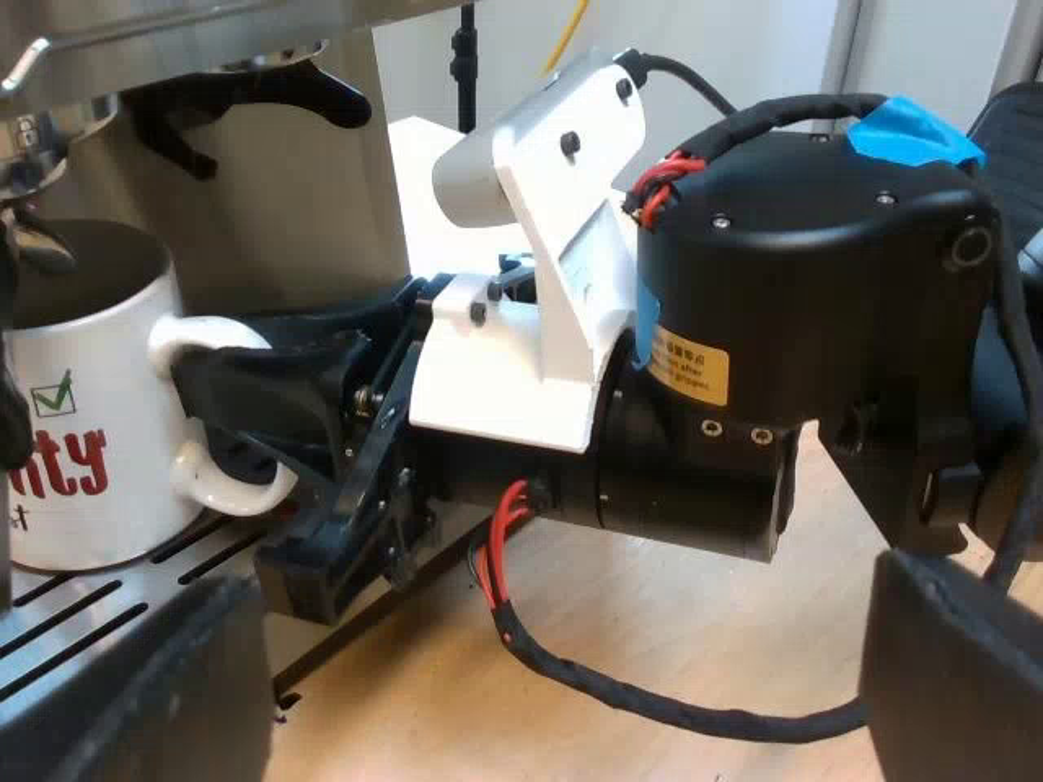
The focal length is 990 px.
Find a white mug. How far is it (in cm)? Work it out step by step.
Pixel: (121, 473)
Endpoints: (152, 237), (152, 548)
Apparent size = 548 − 237 = 311 px
Actual size ≈ 10.5 cm
Depth = focal length × actual size ÷ apparent size = 990 × 10.5 ÷ 311 = 33.4 cm
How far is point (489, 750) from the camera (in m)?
0.355
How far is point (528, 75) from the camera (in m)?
1.499
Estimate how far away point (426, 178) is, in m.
0.757
